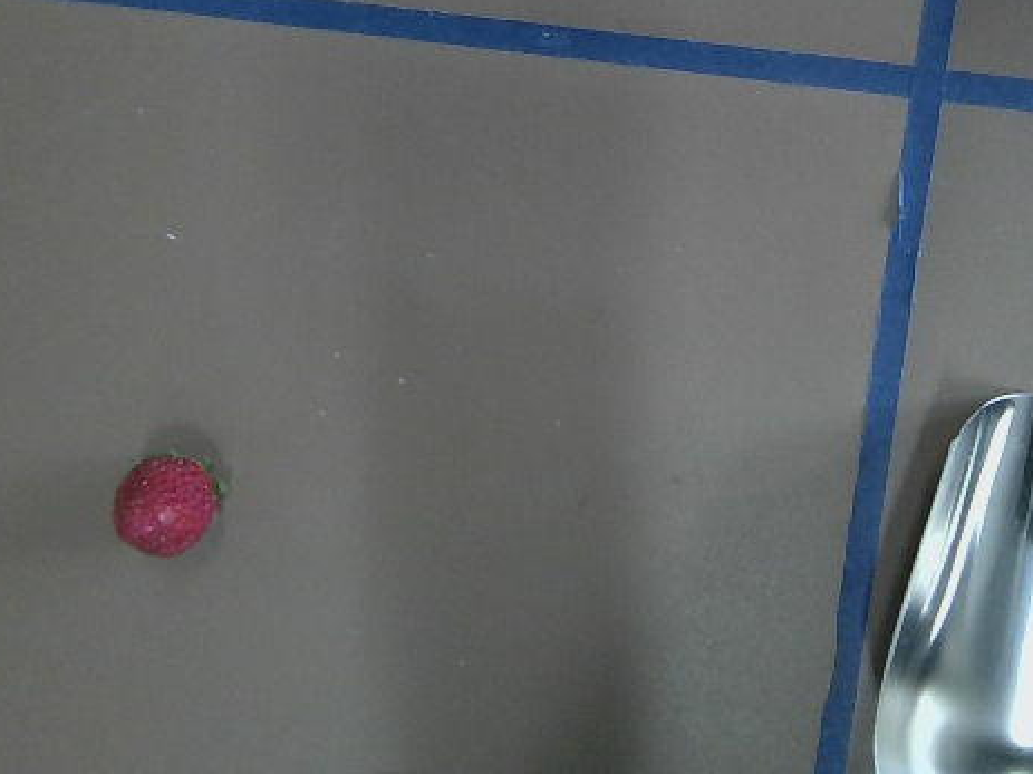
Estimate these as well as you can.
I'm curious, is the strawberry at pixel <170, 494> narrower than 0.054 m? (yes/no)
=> Yes
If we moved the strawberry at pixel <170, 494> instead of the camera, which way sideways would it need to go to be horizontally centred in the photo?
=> right
